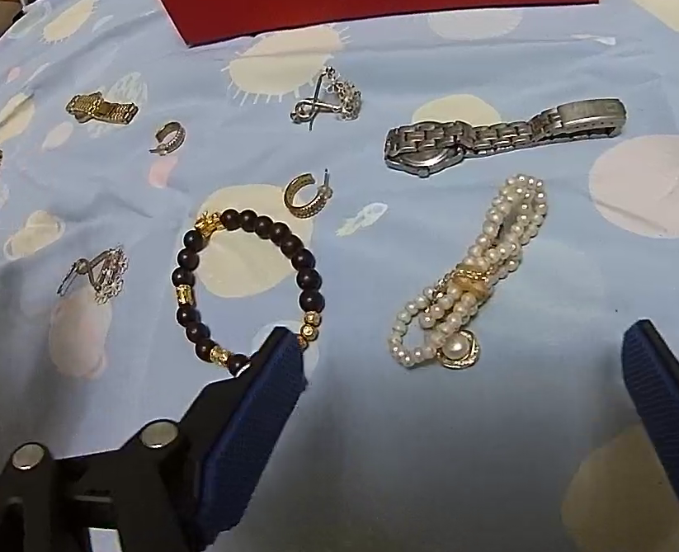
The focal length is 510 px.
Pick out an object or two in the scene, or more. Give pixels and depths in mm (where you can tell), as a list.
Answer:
- silver watch (499,135): 171 mm
- dark bead bracelet (247,271)
- pearl bracelet (470,271)

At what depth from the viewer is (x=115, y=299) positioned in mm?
200

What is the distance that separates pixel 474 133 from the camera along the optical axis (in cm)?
17.5

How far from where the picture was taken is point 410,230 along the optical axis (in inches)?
6.58

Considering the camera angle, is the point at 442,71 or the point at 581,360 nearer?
the point at 581,360

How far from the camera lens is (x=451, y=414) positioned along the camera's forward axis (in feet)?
0.45

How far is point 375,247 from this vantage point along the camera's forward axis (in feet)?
0.55

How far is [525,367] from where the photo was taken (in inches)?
5.28

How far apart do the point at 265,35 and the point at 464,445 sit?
0.23m

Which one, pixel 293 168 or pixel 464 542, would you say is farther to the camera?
pixel 293 168

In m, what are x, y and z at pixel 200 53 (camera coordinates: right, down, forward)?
(-0.086, -0.122, 0.266)

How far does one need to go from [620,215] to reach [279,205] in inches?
4.82

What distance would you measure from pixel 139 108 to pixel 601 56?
0.24m

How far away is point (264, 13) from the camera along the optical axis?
0.798 feet

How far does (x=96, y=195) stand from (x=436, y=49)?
18.1 centimetres

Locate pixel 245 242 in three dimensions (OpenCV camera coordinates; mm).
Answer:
(-36, -12, 189)

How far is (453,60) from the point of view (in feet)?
0.64

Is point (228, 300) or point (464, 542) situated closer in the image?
point (464, 542)
